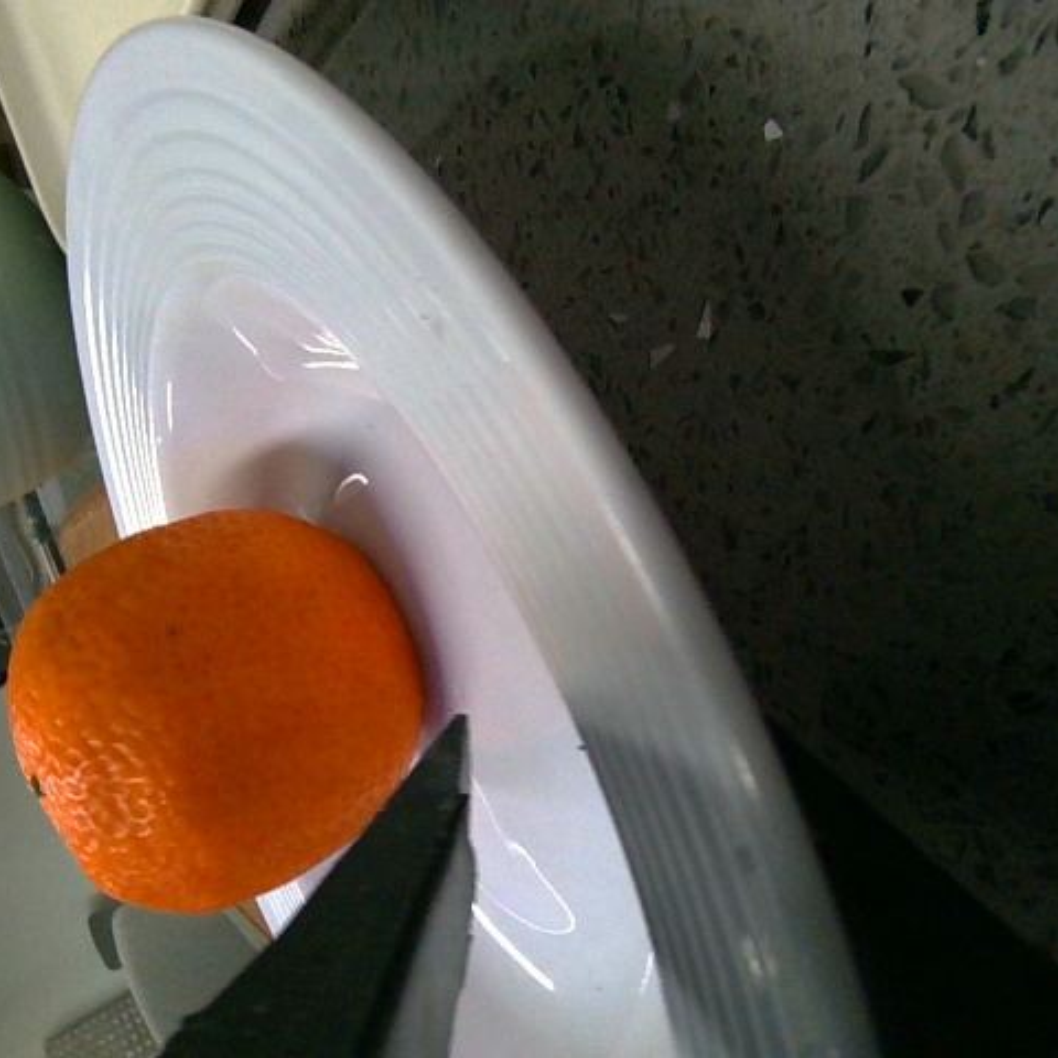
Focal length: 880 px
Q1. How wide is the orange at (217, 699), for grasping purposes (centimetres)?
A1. Roughly 6.3 cm.

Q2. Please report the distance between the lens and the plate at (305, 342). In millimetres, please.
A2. 140 mm, roughly.

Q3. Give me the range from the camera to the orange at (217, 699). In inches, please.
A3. I'd estimate 5.3 in.

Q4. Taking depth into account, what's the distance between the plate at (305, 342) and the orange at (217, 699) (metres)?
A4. Around 0.058 m.

